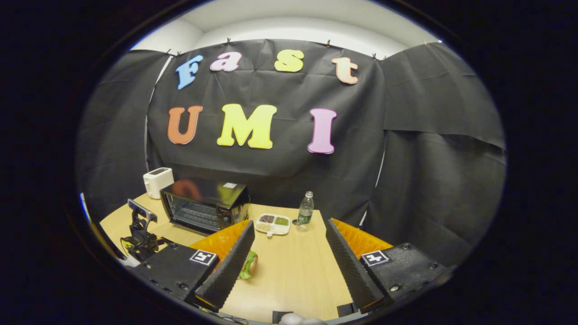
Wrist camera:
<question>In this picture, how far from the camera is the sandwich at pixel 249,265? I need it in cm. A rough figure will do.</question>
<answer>29 cm.</answer>
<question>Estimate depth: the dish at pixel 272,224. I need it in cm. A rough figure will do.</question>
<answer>61 cm.</answer>
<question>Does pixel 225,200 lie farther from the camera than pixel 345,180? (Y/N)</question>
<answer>N.</answer>
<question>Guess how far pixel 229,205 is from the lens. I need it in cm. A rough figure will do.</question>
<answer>45 cm.</answer>
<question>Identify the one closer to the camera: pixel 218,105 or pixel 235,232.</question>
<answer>Pixel 235,232.</answer>
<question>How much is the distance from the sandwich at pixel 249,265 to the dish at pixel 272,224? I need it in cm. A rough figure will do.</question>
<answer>32 cm.</answer>
